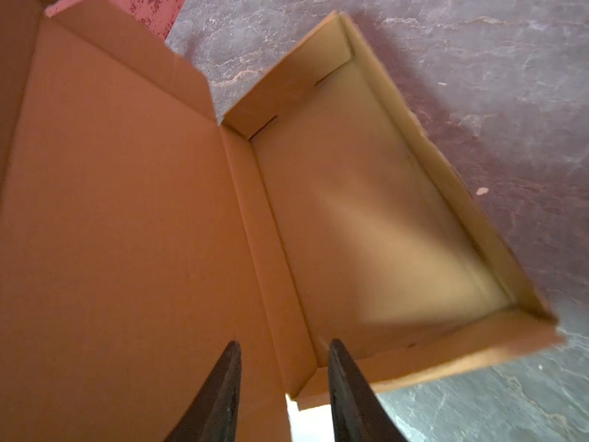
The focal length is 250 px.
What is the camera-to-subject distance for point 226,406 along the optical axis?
0.249ft

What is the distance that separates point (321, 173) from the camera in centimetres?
26.5

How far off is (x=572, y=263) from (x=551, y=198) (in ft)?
0.13

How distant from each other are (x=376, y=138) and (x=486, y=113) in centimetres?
8.5

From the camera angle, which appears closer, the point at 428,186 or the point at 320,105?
the point at 428,186

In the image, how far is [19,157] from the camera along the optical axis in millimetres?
101

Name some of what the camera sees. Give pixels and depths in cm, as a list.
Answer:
- shallow tray (370, 214): 23.4 cm

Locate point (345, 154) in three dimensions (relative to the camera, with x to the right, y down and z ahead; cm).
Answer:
(5.2, -6.4, 25.6)

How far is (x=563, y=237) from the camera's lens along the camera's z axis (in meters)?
0.17

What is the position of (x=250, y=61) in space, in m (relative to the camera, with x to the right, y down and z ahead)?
(-0.068, -0.229, 0.370)

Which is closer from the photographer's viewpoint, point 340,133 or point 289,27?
point 340,133

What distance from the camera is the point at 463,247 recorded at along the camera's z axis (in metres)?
0.20

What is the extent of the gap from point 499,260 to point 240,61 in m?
0.40

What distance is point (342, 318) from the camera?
0.755ft

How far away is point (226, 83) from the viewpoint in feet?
1.27

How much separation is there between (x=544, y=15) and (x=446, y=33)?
0.07 meters

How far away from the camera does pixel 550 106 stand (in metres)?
0.19

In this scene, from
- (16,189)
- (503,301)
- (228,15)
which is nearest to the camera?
(16,189)
